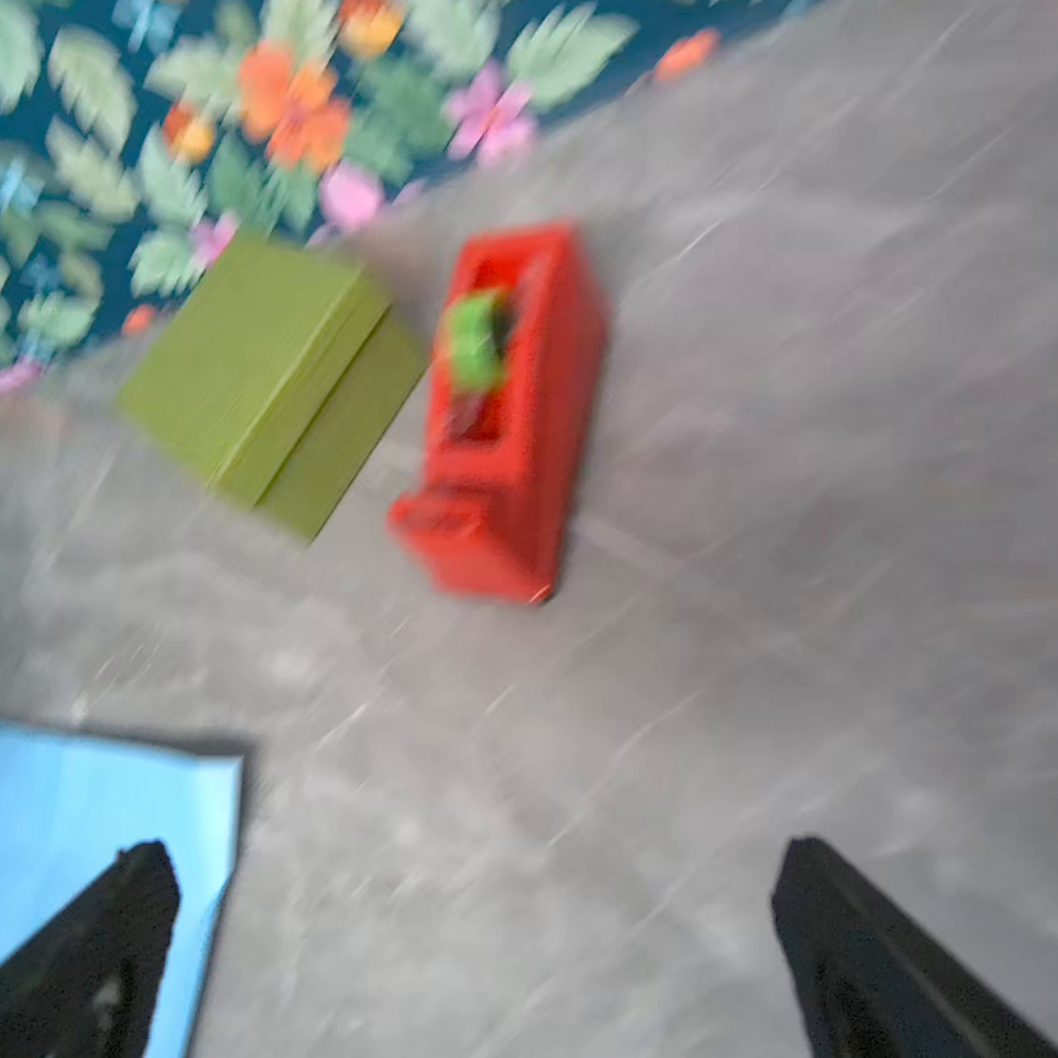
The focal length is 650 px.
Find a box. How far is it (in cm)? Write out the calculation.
Location: (266, 391)
Endpoints: (205, 482), (355, 266)
Size in pixels = √((355 - 205)² + (482 - 266)²) = 263 px
True size ≈ 12.6 cm
Depth = focal length · true size / size in pixels = 650 · 12.6 / 263 = 31.1 cm
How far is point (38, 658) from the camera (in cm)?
44.7
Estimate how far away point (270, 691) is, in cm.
34.2
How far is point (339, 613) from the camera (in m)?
0.342
